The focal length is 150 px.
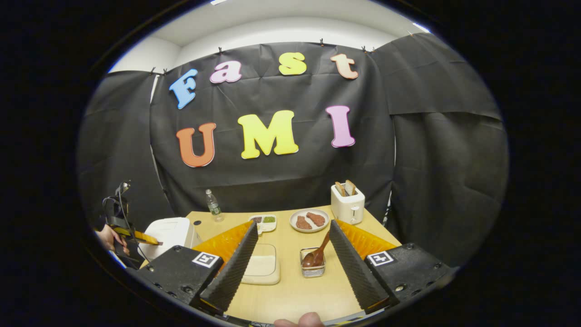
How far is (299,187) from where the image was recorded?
0.922 metres

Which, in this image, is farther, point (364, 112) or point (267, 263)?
point (364, 112)

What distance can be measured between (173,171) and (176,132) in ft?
1.056

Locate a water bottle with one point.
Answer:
(212, 206)

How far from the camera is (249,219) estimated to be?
0.757m

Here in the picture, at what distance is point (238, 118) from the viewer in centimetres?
84.1

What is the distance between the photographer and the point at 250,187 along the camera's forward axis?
35.03 inches

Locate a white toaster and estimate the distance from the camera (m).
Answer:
[348, 206], 0.590 m

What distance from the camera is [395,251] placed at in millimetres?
60

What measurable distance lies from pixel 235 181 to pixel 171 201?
65.3cm

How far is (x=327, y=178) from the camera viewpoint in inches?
36.75

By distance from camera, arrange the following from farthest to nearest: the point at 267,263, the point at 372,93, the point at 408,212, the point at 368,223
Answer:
the point at 372,93, the point at 408,212, the point at 368,223, the point at 267,263

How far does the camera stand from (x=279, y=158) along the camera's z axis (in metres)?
0.897

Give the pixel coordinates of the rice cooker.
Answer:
(170, 231)

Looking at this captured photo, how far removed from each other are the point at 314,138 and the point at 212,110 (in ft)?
2.325

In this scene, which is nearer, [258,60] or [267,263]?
[267,263]

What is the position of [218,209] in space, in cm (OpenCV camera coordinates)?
(-41.7, 27.4, 73.1)

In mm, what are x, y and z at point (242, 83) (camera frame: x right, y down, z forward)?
(-330, -640, 795)

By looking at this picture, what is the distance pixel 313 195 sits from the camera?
0.940 m

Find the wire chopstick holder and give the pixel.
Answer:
(312, 270)

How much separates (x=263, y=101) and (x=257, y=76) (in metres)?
0.228
